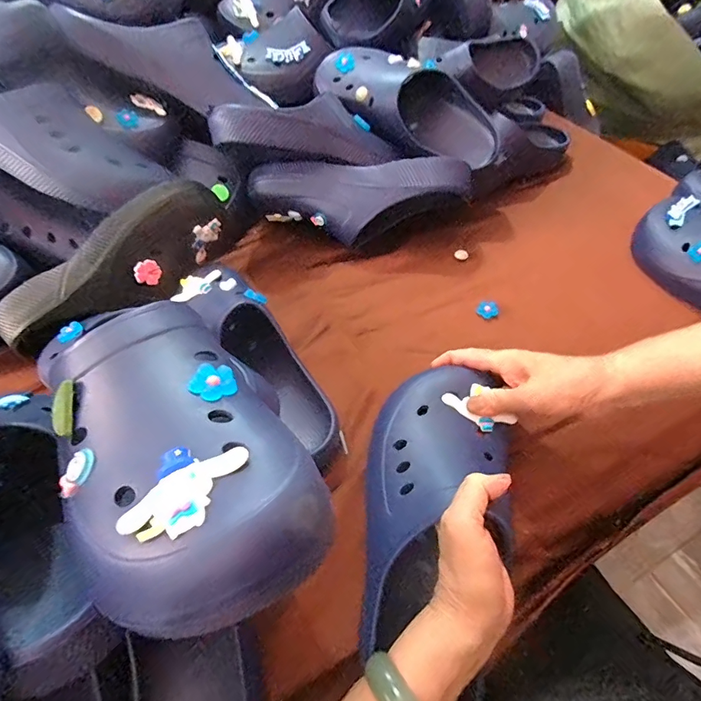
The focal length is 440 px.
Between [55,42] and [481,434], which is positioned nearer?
[481,434]

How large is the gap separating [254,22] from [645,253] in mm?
673

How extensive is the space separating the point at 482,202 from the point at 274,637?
23.81 inches

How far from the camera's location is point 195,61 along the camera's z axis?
0.576 metres

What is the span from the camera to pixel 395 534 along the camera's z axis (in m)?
0.329

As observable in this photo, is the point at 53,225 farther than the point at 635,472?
Yes

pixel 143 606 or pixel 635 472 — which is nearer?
pixel 143 606

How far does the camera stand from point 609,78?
1033 millimetres

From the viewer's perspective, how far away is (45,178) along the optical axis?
1.569 feet

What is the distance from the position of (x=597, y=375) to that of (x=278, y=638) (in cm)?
31.1

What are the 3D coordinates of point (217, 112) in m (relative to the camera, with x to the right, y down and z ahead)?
(-0.156, -0.279, 0.517)

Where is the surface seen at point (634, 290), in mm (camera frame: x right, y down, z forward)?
(410, -87, 635)

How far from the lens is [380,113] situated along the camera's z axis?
0.573 m

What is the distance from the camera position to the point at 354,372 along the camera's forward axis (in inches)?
19.61

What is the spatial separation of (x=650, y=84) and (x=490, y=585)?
1.197 metres

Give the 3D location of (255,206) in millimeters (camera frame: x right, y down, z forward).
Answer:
(-131, -199, 611)

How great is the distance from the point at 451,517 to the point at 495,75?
2.294 feet

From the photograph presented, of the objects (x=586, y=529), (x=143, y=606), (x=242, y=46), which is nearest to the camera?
(x=143, y=606)

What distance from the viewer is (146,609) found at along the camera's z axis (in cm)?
18.1

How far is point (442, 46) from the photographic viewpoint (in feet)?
2.317

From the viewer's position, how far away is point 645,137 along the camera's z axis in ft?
3.688

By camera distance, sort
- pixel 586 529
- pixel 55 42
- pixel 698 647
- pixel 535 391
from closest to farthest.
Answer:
pixel 535 391 → pixel 586 529 → pixel 55 42 → pixel 698 647

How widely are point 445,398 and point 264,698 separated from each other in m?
0.259
